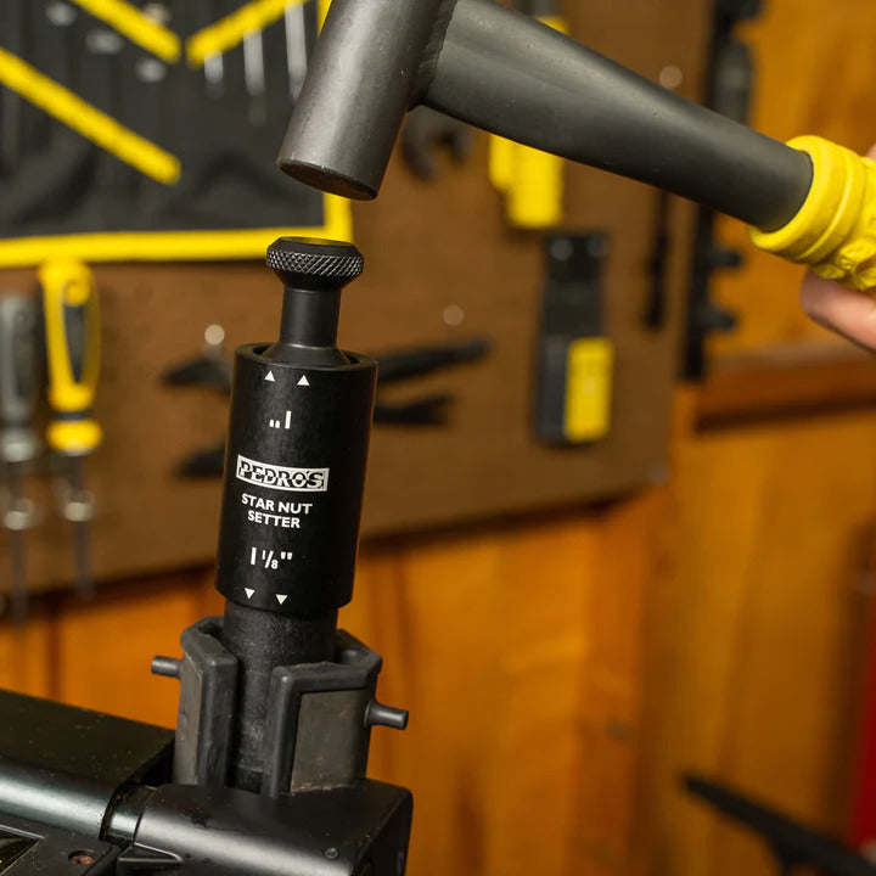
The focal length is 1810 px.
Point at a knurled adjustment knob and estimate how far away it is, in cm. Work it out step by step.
Pixel: (314, 263)
Endpoints: (268, 259), (364, 267)
Size in pixels = √((364 − 268)² + (267 − 259)²) = 96 px
True size ≈ 2.6 cm
Distance from the camera = focal length × true size / size in pixels = 1810 × 2.6 / 96 = 49.0 cm
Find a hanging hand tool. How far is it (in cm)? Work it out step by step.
Pixel: (73, 392)
Endpoints: (66, 260), (83, 596)
Size in pixels = √((83 − 66)² + (596 − 260)²) = 336 px
True size ≈ 18.4 cm
Distance from the camera = focal length × true size / size in pixels = 1810 × 18.4 / 336 = 99.1 cm
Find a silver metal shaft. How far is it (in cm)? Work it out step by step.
Pixel: (80, 526)
Endpoints: (76, 456), (85, 599)
Size in pixels = √((85 − 76)² + (599 − 456)²) = 143 px
True size ≈ 8.2 cm
Distance from the camera = focal length × true size / size in pixels = 1810 × 8.2 / 143 = 103.8 cm
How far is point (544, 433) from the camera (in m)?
1.266
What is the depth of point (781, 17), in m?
1.385
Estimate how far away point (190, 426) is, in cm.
108.5
